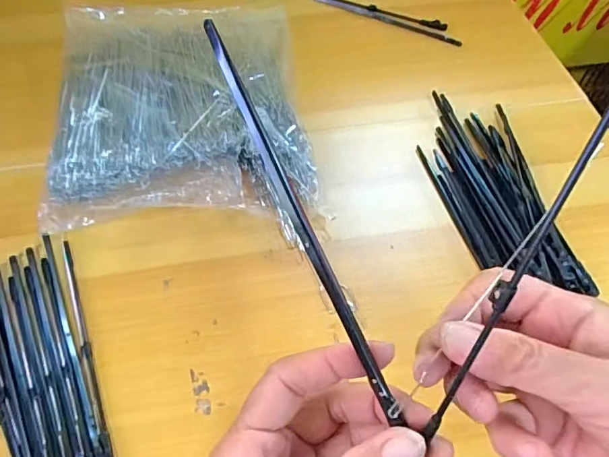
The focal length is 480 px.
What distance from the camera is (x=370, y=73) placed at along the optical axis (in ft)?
1.84

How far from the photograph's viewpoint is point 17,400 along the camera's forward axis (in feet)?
0.98

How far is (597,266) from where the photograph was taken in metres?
0.43

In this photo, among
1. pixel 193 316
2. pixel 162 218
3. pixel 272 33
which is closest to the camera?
pixel 193 316

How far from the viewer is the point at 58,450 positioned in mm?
285

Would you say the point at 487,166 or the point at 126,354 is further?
the point at 487,166

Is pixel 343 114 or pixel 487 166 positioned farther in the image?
pixel 343 114

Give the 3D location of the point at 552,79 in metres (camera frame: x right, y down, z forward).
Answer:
(0.257, -0.155, 0.499)

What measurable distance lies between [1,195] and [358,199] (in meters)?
0.38

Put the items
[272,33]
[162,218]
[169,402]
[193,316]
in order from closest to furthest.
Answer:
1. [169,402]
2. [193,316]
3. [162,218]
4. [272,33]

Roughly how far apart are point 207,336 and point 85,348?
0.266ft

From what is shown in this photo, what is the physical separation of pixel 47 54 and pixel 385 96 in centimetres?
36.7

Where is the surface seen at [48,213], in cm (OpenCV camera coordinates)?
(-19.5, -1.2, 36.7)

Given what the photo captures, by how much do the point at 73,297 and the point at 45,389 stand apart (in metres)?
0.06

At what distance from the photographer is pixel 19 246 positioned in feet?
1.18

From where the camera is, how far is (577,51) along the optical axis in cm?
81.3

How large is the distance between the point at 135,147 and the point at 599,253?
411 mm

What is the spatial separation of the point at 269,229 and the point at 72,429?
186 mm

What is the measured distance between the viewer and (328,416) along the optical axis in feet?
0.68

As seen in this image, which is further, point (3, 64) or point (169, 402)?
point (3, 64)

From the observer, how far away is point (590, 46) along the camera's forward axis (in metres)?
0.82

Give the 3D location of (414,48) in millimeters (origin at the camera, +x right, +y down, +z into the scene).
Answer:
(124, -203, 542)

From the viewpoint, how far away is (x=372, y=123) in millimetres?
580
